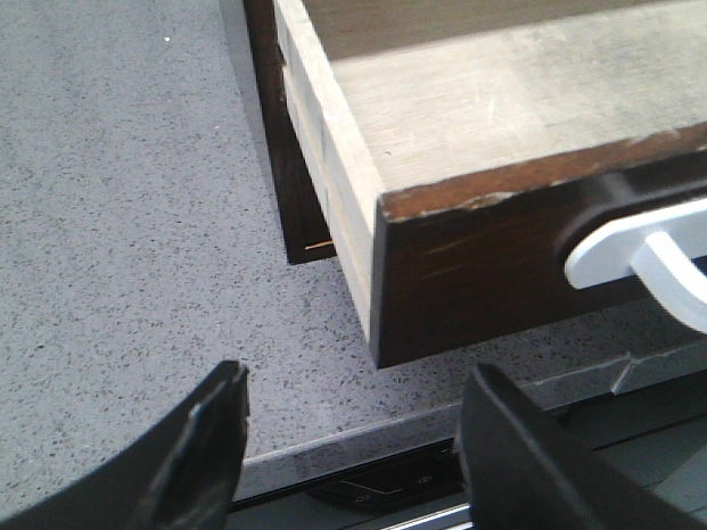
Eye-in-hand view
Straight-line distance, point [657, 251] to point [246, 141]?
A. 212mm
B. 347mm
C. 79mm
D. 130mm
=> B
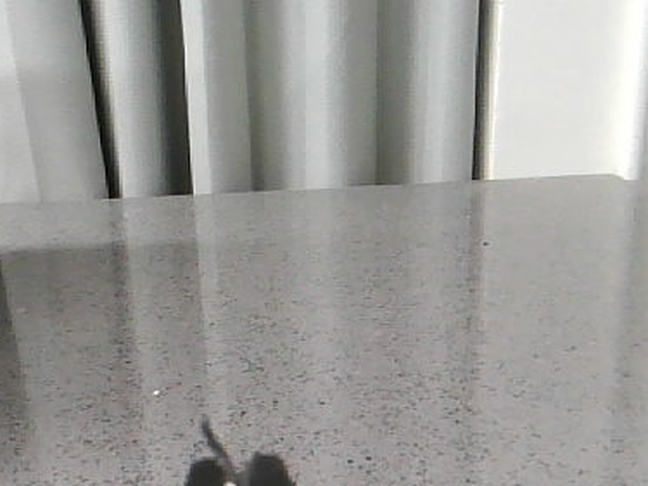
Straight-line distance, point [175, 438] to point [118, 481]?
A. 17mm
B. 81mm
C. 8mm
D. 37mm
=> D
